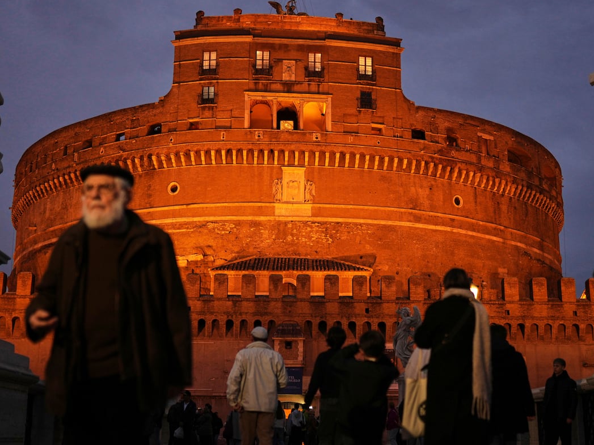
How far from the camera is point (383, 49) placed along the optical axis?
43.6m

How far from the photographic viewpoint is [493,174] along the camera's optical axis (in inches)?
1750

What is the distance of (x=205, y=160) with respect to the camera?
41718mm

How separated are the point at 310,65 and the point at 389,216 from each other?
8.23 m

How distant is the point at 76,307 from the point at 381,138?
129ft

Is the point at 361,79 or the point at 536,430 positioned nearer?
the point at 536,430

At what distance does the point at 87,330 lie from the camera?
3325 millimetres

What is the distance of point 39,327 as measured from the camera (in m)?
3.30

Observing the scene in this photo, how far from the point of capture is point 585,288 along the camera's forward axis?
37839mm

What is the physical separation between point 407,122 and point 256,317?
14510mm

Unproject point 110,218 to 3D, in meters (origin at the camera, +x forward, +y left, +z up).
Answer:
(3.39, 0.71, 0.01)

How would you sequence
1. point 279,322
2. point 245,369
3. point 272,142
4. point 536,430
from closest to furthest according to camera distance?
1. point 245,369
2. point 536,430
3. point 279,322
4. point 272,142

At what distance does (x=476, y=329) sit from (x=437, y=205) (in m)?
38.0

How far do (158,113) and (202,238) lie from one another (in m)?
6.76

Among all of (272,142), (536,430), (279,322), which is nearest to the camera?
(536,430)

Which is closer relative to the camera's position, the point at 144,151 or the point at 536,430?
the point at 536,430

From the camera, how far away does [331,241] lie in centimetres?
4078

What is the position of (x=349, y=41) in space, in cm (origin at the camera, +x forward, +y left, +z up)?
(4314, -255, 885)

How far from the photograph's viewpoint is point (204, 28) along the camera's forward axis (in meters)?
43.5

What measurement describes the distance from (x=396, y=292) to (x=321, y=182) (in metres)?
6.93

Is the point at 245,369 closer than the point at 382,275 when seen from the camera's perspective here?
Yes

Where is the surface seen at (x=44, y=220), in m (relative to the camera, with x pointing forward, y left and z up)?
(46.08, 13.06, 0.11)

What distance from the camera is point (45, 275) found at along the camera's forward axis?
134 inches
